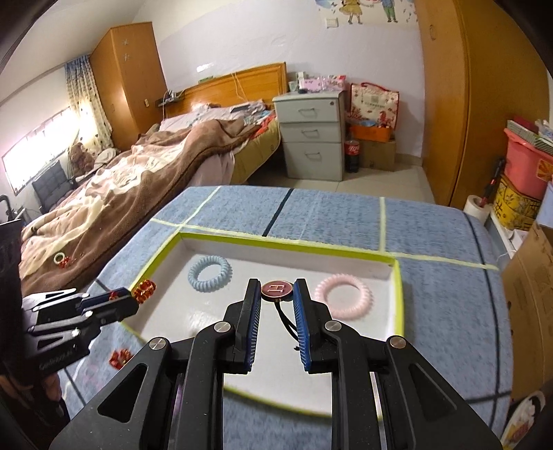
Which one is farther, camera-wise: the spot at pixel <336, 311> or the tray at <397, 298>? spot at pixel <336, 311>
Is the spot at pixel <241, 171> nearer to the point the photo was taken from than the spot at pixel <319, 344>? No.
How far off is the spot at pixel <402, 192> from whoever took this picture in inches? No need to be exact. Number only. 45
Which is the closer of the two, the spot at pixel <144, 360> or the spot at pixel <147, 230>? spot at pixel <144, 360>
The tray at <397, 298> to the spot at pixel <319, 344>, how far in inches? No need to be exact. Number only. 5
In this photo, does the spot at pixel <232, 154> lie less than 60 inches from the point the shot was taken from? Yes.
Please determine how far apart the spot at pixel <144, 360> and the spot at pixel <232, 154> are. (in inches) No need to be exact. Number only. 39
